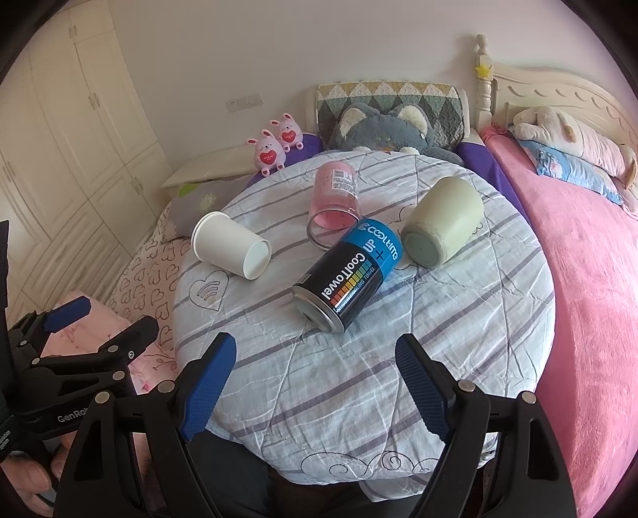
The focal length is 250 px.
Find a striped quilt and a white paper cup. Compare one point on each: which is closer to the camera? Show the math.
Striped quilt: pixel (324, 407), depth ≈ 19.5 cm
White paper cup: pixel (224, 243), depth ≈ 28.9 cm
Compare the depths: 19.5 < 28.9
Closer: striped quilt
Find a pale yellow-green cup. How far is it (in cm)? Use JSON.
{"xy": [448, 214], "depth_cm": 23.3}
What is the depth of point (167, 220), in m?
1.23
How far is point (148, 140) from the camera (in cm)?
147.8
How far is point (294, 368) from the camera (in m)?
0.23
